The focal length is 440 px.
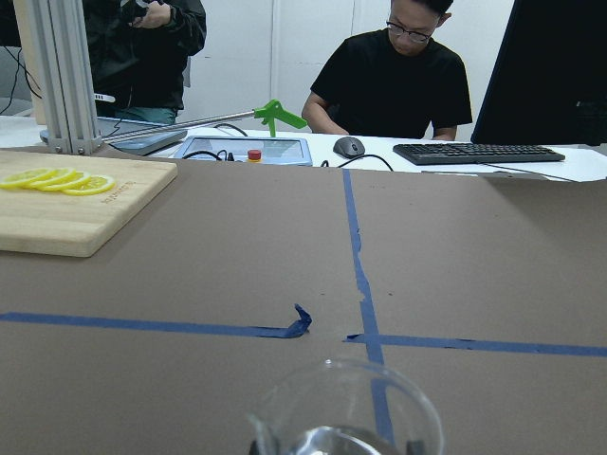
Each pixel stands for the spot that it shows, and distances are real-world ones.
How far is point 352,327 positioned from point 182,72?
5.565 ft

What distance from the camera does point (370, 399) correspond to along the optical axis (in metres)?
0.247

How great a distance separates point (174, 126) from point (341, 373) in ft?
2.917

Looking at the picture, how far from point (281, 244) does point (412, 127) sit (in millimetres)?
1265

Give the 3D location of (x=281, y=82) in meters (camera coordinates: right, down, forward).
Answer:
(-0.131, -0.804, 2.463)

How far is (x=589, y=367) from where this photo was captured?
291 mm

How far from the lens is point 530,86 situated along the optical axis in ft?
2.232

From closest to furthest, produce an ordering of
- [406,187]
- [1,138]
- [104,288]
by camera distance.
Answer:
[104,288]
[406,187]
[1,138]

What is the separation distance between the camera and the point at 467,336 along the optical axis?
31.4 centimetres

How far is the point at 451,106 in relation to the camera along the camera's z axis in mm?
1542

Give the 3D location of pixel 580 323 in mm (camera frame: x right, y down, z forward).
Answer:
(212, 75, 335)

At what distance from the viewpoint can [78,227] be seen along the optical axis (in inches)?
15.78

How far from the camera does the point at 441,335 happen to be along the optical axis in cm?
31.4

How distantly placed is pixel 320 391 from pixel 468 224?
1.050ft

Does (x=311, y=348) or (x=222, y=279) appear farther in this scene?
(x=222, y=279)

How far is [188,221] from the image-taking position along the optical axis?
0.465m

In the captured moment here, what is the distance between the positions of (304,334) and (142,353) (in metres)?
0.107

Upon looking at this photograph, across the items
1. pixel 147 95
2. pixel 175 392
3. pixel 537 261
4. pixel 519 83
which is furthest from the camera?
pixel 147 95

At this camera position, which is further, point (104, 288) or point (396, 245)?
point (396, 245)

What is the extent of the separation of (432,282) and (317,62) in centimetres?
224.2

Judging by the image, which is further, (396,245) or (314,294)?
(396,245)

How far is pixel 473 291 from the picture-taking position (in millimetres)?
369

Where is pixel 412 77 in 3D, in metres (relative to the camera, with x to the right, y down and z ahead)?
(0.369, -0.511, 1.505)
